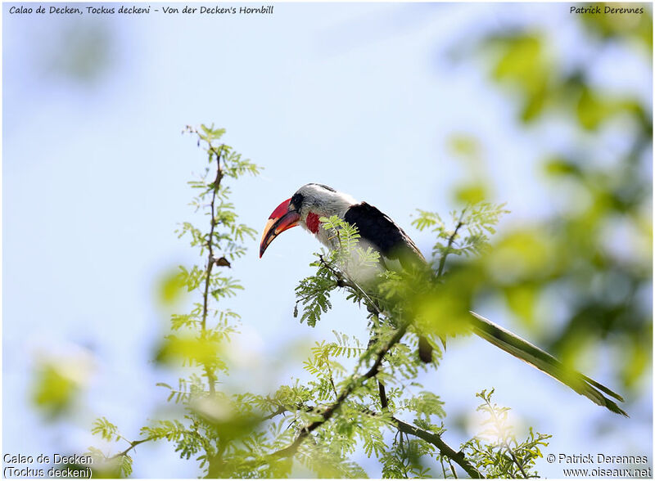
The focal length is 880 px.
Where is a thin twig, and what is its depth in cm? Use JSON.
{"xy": [210, 266], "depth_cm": 107.6}
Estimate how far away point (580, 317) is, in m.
0.770
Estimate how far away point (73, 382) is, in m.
0.826
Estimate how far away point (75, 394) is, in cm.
82.8
